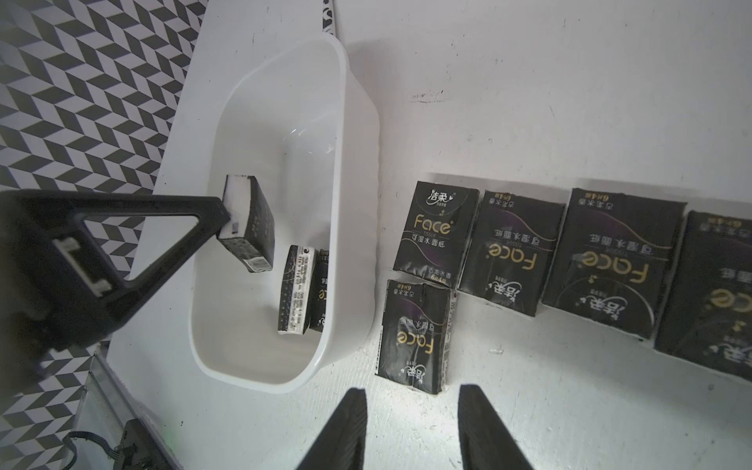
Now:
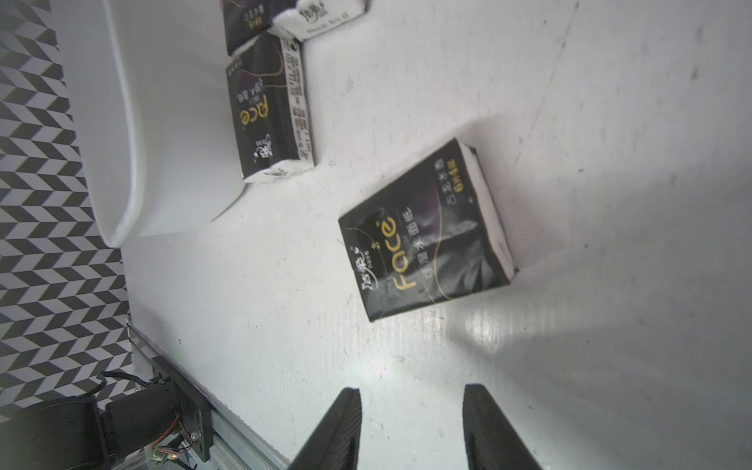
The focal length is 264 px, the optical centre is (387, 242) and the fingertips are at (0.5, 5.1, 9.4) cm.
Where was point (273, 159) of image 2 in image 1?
[422, 387]
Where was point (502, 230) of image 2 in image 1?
out of view
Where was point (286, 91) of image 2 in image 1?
[444, 335]
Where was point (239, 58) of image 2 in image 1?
[411, 287]
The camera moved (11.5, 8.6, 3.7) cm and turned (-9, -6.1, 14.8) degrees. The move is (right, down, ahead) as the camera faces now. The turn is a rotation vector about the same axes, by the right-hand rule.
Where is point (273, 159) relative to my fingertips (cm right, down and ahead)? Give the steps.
Match in image 1: (422, 387)
Lens distortion: small
Without the rotation = (422, 387) rotated by (9, 6.1, -14.8) degrees = (477, 324)
Parallax in x = 477 - 273 = 204 px
Pixels from centre = 477 - 387 = 90 px
Depth = (focal length * move right - pixels from centre * move ahead) / parallax = (264 * 11.5 - 90 * 3.7) / 204 = (3036 - 333) / 204 = 2703 / 204 = 13.2 cm
Right of the camera ~ -5.8 cm
Down from the camera ~ -3.9 cm
Offset = (right, down, depth) - fingertips = (-5.8, -3.9, 13.2) - (0.5, 5.1, 9.4) = (-6.3, -9.0, 3.8) cm
Is that point where the fingertips would close? no
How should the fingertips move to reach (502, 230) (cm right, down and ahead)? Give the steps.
Match in image 1: out of view, so can't triangulate
Depth by eye ~ 9.3 cm
Right of the camera = (x - centre x) * depth / focal length = (502 - 387) * 9.3 / 264 = 4.1 cm
Down from the camera = (y - centre y) * depth / focal length = (230 - 242) * 9.3 / 264 = -0.4 cm
Offset = (right, down, depth) - fingertips = (4.1, -0.4, 9.3) - (0.5, 5.1, 9.4) = (3.6, -5.5, -0.1) cm
Is that point where the fingertips would close? no
